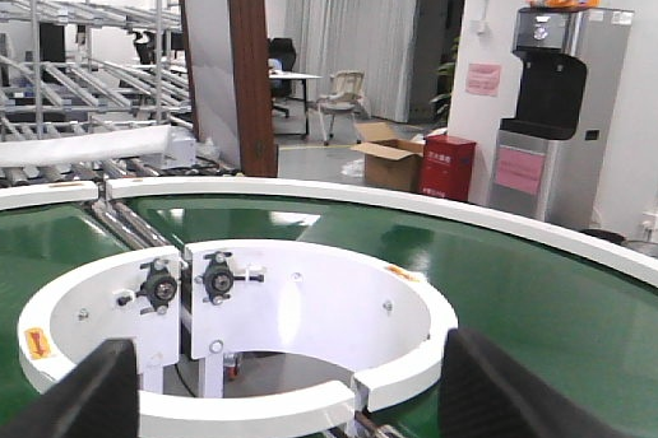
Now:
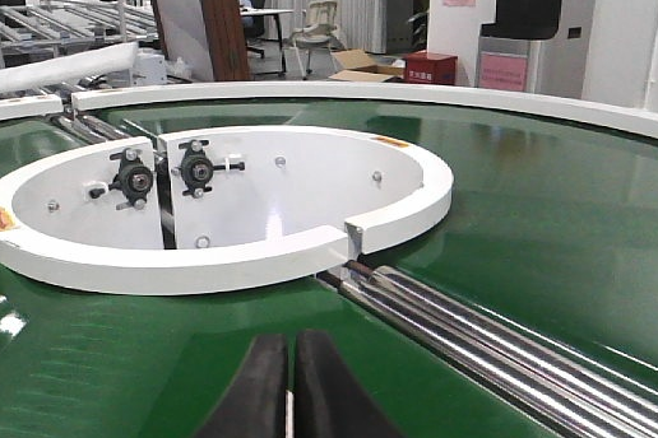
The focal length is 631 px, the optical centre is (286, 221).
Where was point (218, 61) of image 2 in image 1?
[246, 149]
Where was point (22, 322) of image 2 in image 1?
out of view
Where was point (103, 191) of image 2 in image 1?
[130, 299]
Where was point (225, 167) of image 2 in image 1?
[244, 278]
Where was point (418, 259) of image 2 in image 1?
[420, 414]
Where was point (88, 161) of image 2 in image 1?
[119, 270]
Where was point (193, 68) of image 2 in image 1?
[221, 149]
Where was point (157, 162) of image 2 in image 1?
[182, 268]
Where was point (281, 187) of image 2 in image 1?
[295, 301]
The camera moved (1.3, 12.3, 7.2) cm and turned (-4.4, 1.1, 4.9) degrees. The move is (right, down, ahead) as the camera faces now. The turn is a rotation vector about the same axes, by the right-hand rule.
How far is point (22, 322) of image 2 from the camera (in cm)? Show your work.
Same point in image 1: out of view, so can't triangulate
Depth ≈ 59.8 cm
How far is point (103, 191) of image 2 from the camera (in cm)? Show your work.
Same point in image 1: (130, 299)
Lens distortion: small
Corrected for the turn = (130, 299) rotated by (4.4, -1.1, -4.9) degrees = (123, 264)
Shift in y = 264 - 191 = 73 px
Pixels from centre = 264 - 221 = 43 px
Depth = (focal length * move down - pixels from centre * move ahead) / shift = (631 * 12.3 - 43 * 7.2) / 73 = (7761.3 - 309.6) / 73 = 7451.7 / 73 = 102.1 cm
